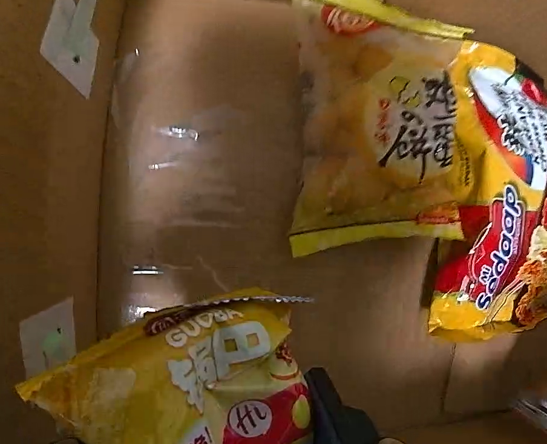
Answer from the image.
**Estimate how far the surface at [402, 324] lies from the surface at [61, 99] in the physical scene.
(A) 101 cm
(B) 19 cm
(C) 58 cm
(D) 33 cm**
(B) 19 cm

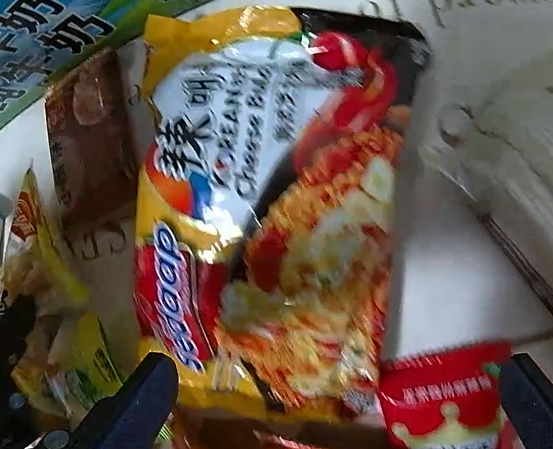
**Estimate how far the surface at [401, 342] lies from the surface at [492, 268] in the physical scene.
(A) 12 cm
(B) 7 cm**
(B) 7 cm

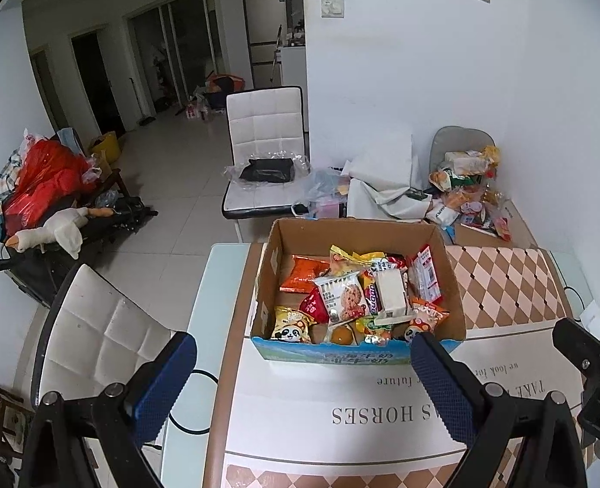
**Estimate how far the surface at [245, 36] lies from the surface at [349, 128] in the physical scene.
(A) 296 cm
(B) 459 cm**
(A) 296 cm

